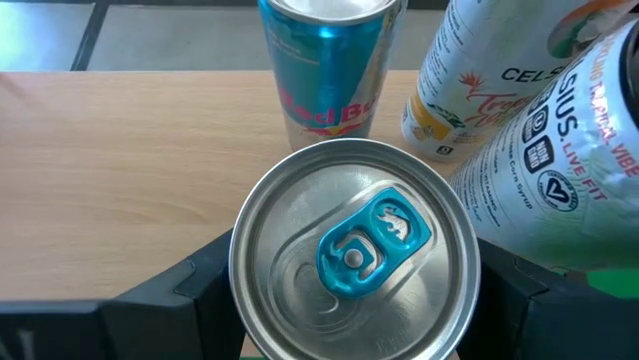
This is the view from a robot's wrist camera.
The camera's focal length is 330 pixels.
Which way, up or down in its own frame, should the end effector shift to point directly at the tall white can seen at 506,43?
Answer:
It's up in the gripper's frame.
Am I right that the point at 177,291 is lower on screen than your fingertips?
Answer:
Yes.
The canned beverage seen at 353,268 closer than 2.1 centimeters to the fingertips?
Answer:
No.
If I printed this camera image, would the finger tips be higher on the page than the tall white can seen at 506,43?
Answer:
No.
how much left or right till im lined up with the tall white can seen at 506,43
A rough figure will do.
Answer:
From here, 6 centimeters right.
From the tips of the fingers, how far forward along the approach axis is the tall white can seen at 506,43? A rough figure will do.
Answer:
Roughly 3 centimeters.
